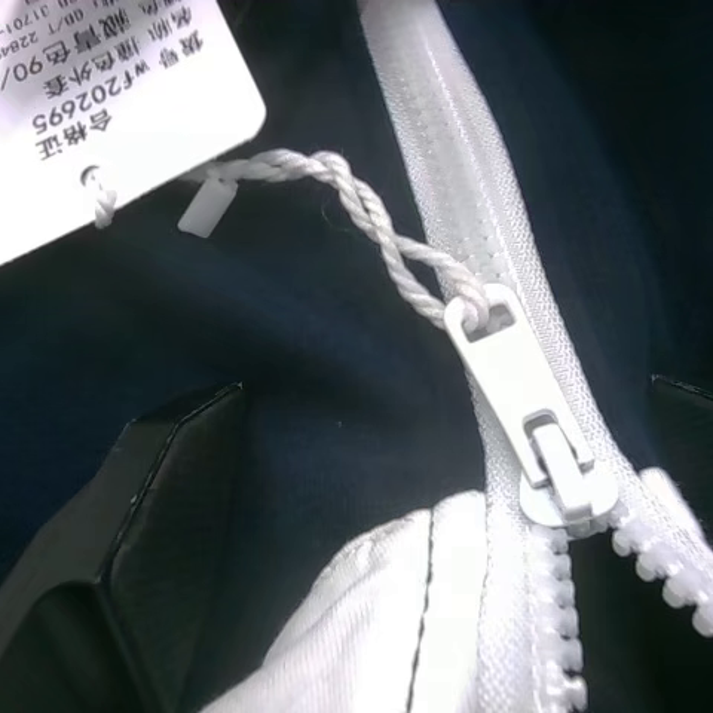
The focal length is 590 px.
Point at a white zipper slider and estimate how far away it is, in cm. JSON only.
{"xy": [563, 490], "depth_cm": 7.3}
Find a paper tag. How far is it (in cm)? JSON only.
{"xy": [31, 92], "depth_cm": 9.3}
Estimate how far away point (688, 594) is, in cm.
6.4
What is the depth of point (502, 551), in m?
0.074
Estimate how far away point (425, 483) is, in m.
0.091
